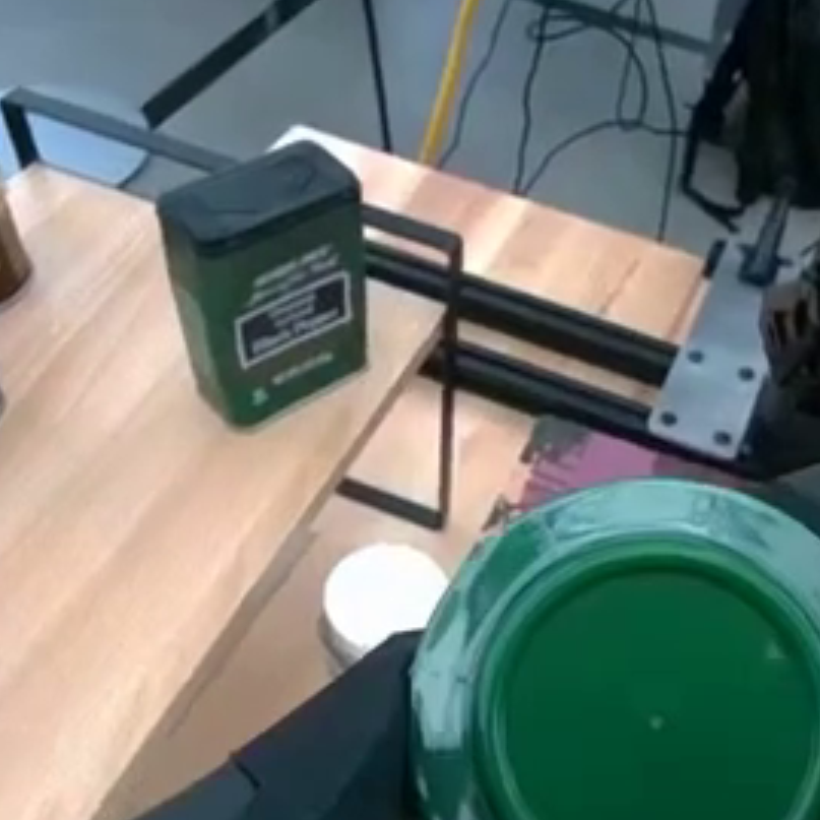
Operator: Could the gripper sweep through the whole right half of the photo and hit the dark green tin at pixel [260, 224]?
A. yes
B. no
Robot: B
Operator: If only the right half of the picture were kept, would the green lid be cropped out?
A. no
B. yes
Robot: A
